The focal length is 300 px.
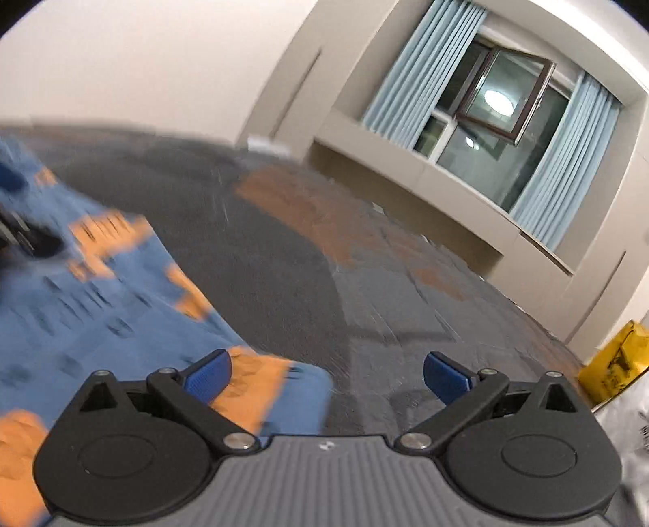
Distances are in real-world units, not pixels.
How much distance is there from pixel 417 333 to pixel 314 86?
5.942 ft

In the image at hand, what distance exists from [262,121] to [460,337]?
6.189 ft

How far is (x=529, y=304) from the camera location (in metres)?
1.496

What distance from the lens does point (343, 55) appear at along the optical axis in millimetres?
1496

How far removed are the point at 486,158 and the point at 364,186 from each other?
108.6cm

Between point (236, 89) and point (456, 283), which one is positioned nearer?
point (456, 283)

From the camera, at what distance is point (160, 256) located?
19.4 centimetres

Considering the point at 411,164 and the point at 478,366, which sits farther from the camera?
the point at 411,164

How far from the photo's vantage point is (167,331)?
14.7cm

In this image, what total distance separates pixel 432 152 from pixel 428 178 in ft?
2.313

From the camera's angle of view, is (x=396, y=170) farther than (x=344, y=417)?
Yes

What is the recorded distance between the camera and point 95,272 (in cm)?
14.6

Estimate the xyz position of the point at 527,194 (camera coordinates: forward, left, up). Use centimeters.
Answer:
(170.5, -136.8, 60.2)

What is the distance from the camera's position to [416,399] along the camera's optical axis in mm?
231

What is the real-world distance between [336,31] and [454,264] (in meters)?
1.670

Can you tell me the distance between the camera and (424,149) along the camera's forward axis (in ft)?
6.787

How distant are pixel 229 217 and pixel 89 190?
7.13 inches

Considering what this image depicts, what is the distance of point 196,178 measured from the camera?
420 millimetres

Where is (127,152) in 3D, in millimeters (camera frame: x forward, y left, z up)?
(371, 325, 207)

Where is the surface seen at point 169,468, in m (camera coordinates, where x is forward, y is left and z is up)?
(0.044, 0.031, -0.036)

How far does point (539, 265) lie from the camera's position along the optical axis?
143.1 cm

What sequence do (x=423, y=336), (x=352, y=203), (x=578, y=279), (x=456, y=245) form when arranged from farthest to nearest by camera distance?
(x=456, y=245)
(x=578, y=279)
(x=352, y=203)
(x=423, y=336)

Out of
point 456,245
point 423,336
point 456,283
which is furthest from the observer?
point 456,245
